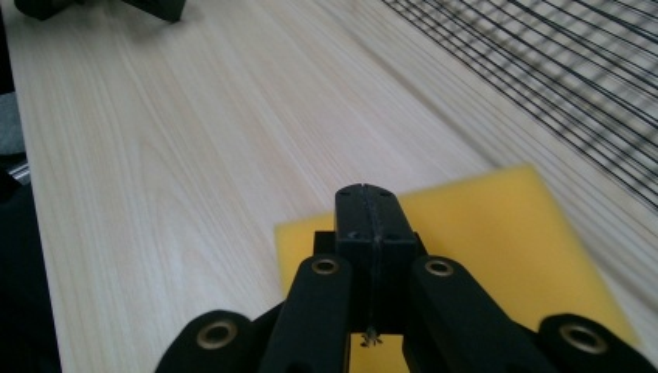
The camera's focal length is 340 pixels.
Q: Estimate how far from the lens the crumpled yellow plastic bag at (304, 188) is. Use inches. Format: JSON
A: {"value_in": null}
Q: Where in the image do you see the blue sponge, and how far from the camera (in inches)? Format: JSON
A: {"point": null, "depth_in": null}
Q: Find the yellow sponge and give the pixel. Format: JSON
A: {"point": [497, 249]}
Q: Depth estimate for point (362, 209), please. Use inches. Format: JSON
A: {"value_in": 3.6}
